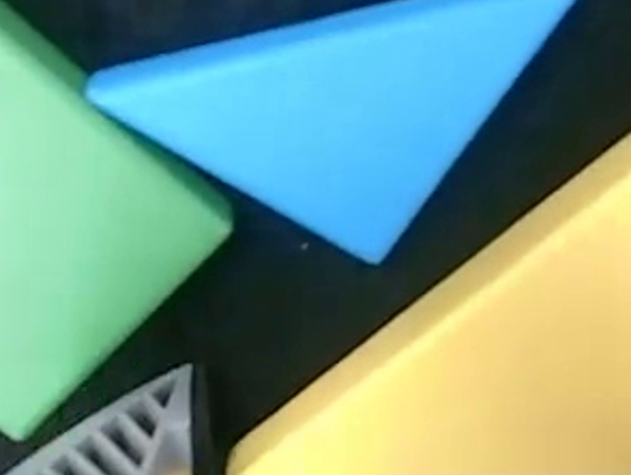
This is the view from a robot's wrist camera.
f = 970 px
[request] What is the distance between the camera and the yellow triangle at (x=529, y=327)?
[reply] Depth: 10.3 centimetres.
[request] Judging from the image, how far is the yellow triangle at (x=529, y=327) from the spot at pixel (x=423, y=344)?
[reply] Around 1.1 centimetres.
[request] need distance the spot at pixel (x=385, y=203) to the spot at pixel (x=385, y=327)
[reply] Around 1.9 centimetres.
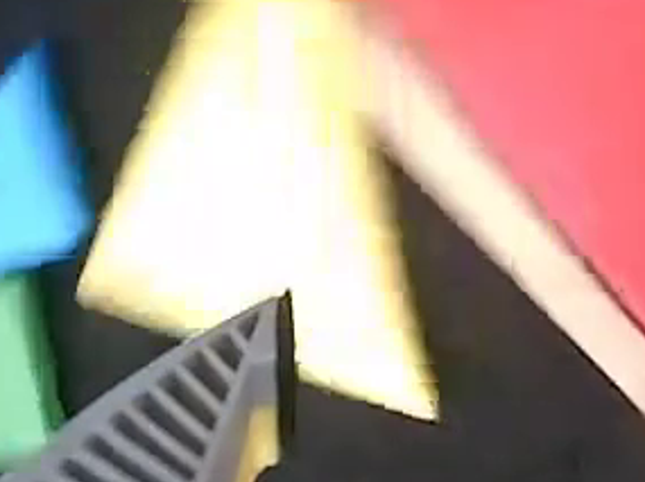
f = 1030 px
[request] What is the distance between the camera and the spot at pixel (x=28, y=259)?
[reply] Depth: 18.7 centimetres.
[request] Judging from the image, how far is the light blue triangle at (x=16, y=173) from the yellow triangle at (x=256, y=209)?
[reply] Around 4.2 centimetres.
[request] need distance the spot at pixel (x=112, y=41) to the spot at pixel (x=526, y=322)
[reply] Around 8.8 centimetres.
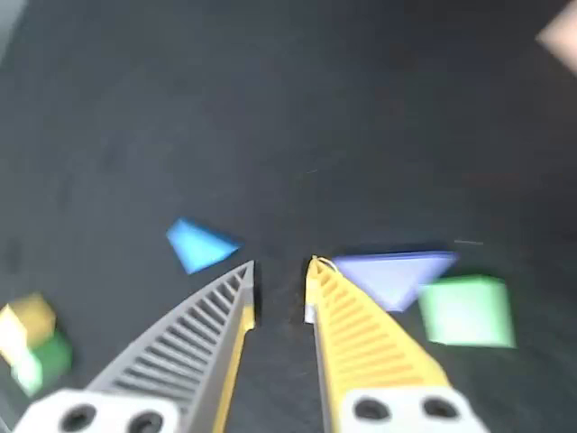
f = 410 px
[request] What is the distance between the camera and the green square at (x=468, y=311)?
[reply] Depth: 21.7 centimetres.
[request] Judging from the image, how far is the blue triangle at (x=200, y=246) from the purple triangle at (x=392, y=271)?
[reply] Around 12.9 centimetres.
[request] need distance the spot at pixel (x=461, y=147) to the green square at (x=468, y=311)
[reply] Around 8.6 centimetres.
